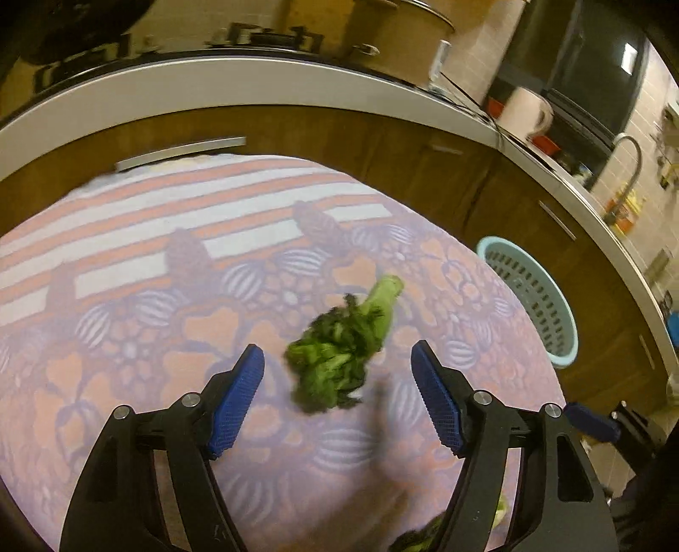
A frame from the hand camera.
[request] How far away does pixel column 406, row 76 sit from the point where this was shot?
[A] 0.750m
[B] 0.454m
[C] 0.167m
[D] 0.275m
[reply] B
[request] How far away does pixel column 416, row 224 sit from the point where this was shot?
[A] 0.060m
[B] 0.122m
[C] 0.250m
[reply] C
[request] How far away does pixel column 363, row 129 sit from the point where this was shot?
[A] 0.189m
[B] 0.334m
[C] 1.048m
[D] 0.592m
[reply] B
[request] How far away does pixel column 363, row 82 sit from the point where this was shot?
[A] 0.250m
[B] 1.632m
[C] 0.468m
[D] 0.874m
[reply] A
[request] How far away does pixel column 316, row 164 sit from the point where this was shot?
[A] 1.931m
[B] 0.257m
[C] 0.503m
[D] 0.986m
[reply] B
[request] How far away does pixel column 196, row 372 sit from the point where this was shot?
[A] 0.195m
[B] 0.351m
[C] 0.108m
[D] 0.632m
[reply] C
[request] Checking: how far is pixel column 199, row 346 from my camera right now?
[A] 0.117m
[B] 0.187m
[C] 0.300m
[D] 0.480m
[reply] A
